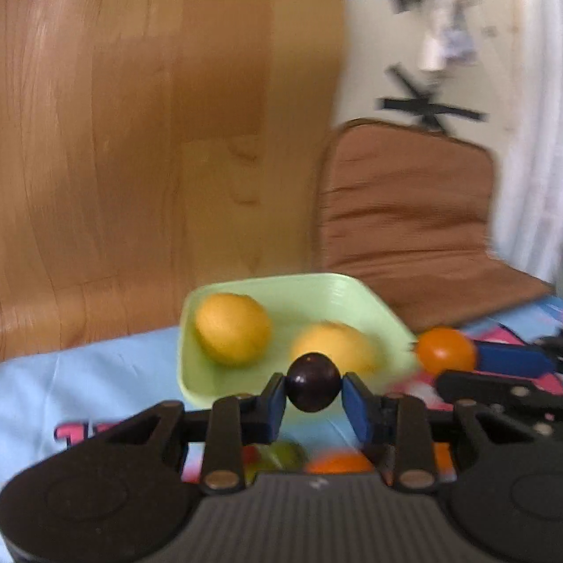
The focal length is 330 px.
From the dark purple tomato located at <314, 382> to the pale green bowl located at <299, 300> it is 8 inches.
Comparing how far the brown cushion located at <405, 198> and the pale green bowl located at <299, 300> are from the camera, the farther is the brown cushion.
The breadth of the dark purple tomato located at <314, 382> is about 1 inch.
